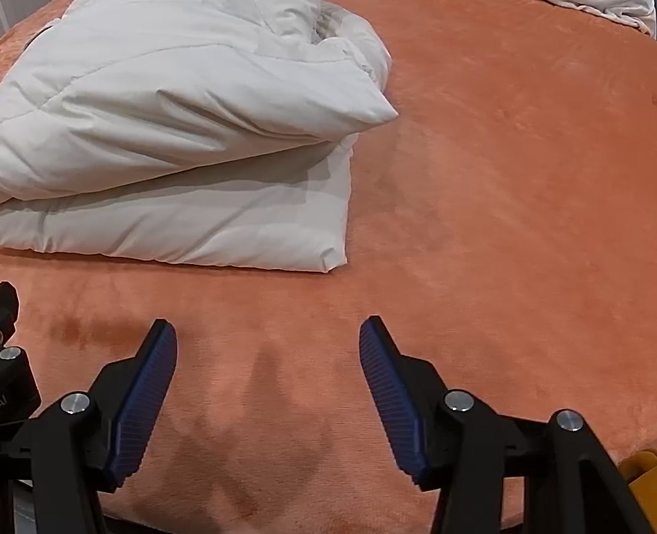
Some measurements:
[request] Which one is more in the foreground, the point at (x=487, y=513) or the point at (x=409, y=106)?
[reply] the point at (x=487, y=513)
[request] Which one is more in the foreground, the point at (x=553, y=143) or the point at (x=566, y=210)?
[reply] the point at (x=566, y=210)
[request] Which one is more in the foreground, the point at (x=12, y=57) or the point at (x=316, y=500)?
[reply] the point at (x=316, y=500)
